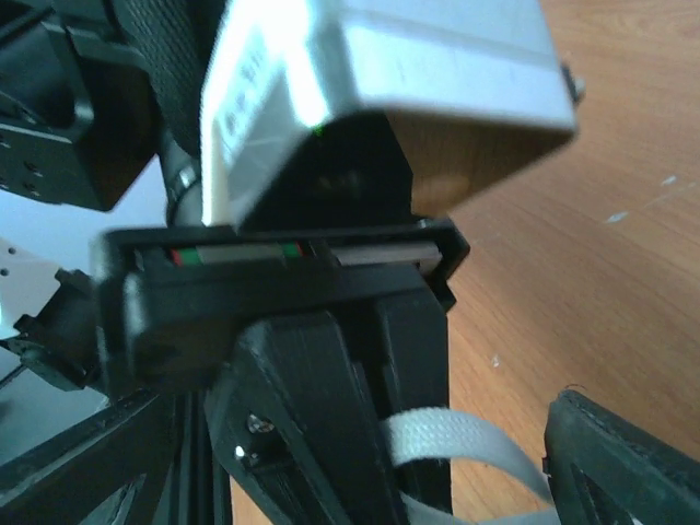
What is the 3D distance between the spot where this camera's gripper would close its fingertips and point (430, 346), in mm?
23

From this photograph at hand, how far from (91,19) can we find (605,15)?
478 mm

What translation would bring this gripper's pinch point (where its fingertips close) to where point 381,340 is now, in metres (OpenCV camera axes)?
(0.006, -0.016, 0.002)

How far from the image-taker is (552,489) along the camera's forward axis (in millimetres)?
87

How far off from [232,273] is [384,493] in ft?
0.176

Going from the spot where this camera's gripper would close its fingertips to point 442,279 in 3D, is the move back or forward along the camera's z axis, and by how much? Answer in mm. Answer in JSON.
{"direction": "forward", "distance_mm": 41}

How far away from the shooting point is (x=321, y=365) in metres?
0.086

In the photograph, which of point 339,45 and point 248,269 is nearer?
point 339,45

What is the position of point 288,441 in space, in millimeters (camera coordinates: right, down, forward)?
(-13, 36, 86)

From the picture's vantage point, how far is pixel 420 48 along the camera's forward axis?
0.046 meters

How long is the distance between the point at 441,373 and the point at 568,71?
2.62 inches

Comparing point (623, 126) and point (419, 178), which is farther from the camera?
point (623, 126)

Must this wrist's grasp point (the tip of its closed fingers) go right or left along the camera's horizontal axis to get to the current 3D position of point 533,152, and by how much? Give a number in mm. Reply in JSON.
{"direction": "right", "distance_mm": 25}

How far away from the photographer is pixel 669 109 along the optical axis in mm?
302

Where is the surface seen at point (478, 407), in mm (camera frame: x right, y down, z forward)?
(73, 83, 243)

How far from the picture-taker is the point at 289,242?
10.3 centimetres

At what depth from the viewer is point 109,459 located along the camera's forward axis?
7.1 cm

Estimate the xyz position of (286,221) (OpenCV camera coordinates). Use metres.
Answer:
(-0.011, -0.007, 0.071)

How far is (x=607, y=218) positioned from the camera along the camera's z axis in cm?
27.4

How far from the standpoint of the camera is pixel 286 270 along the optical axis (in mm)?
96

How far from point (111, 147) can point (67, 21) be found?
1.65 inches

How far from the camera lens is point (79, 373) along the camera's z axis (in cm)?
35.9

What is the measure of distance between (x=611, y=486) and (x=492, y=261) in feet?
0.805

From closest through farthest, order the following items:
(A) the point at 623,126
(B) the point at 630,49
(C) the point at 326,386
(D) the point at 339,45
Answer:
(D) the point at 339,45, (C) the point at 326,386, (A) the point at 623,126, (B) the point at 630,49

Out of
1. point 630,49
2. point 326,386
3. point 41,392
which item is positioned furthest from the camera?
point 41,392

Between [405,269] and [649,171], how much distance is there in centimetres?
25.7

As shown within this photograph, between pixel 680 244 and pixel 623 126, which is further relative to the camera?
pixel 623 126
